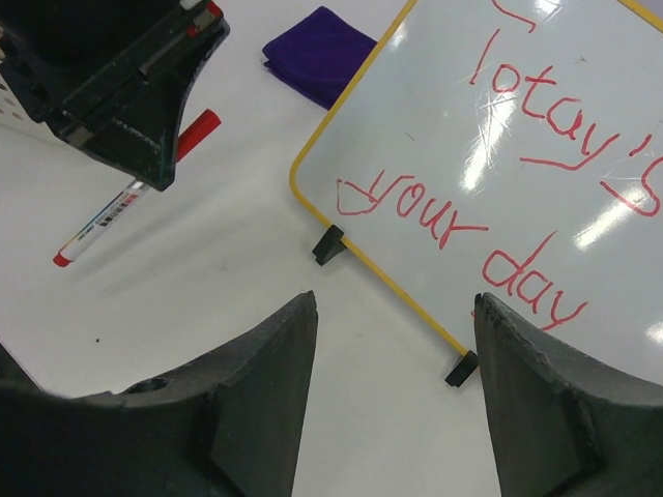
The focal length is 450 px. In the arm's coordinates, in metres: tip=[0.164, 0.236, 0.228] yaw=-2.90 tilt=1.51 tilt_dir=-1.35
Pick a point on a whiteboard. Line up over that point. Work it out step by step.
Whiteboard: pixel (546, 163)
Spot straight below the gripper: (303, 444)
Gap right in the picture ≈ 0.139 m
Gap up in the picture ≈ 0.177 m
Picture right, in the arm's axes = (cos(yaw), sin(yaw)) = (cos(-2.90), sin(-2.90)) = (-0.971, -0.239)
Picture up, in the arm's axes = (-sin(yaw), cos(yaw)) = (0.239, -0.971)
Move = gap right · picture right + gap up · picture up = 0.139 · (-0.971, -0.239) + 0.177 · (0.239, -0.971) = (-0.093, -0.205) m
New position = tip + move = (0.164, 0.236) + (-0.093, -0.205) = (0.071, 0.031) m
Distance to move = √((-0.093)² + (-0.205)²) = 0.225 m
Lined up before the move (within 0.02 m)? 0.225 ≥ 0.02, so no
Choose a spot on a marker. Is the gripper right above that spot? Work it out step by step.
Marker: pixel (208, 121)
Spot straight below the gripper: (303, 444)
Gap right in the picture ≈ -0.102 m
Gap up in the picture ≈ 0.168 m
Picture right, in the arm's axes = (cos(yaw), sin(yaw)) = (cos(-2.90), sin(-2.90)) = (-0.971, -0.239)
Picture up, in the arm's axes = (-sin(yaw), cos(yaw)) = (0.239, -0.971)
Move = gap right · picture right + gap up · picture up = -0.102 · (-0.971, -0.239) + 0.168 · (0.239, -0.971) = (0.139, -0.139) m
New position = tip + move = (0.164, 0.236) + (0.139, -0.139) = (0.303, 0.097) m
Distance to move = √(0.139² + (-0.139)²) = 0.197 m
Lined up (within 0.02 m)? 0.197 ≥ 0.02, so no
